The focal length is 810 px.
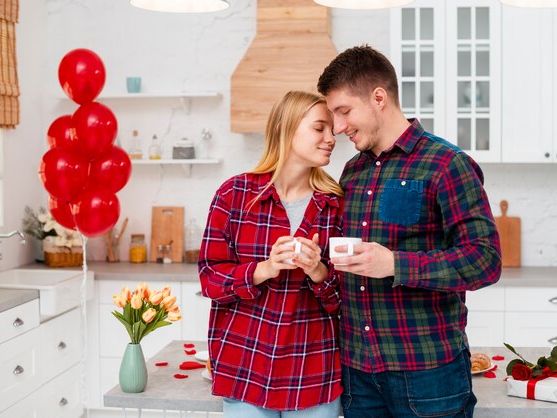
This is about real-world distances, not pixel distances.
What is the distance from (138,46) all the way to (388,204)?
3248 mm

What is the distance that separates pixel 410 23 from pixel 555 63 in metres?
0.79

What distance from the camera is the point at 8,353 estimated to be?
12.1 feet

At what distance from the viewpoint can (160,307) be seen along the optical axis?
98.8 inches

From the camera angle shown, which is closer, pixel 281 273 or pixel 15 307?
pixel 281 273

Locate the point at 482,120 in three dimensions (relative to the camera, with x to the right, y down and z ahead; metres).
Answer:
(1.10, -0.48, 4.32)

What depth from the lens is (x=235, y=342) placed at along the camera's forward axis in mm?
2214

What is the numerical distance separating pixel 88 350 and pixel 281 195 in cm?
255

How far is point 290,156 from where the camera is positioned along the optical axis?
2301 mm

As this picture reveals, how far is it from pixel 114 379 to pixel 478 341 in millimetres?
1991

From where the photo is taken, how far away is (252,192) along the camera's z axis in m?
2.26

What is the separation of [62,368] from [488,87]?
2709 mm

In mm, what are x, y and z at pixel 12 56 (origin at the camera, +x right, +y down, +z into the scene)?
(-1499, -859, 4561)

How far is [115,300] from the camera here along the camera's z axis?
2487 mm

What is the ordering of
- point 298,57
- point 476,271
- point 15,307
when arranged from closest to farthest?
point 476,271, point 15,307, point 298,57

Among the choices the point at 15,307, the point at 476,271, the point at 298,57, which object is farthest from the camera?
the point at 298,57

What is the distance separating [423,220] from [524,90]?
2480 millimetres

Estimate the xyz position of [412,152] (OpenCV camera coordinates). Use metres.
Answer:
(0.36, -0.15, 2.15)

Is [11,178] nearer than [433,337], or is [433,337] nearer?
[433,337]

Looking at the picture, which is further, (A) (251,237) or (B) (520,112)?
(B) (520,112)

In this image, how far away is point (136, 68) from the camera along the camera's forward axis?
4.97 meters

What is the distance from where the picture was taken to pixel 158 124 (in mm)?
4980

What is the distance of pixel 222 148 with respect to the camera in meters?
4.93
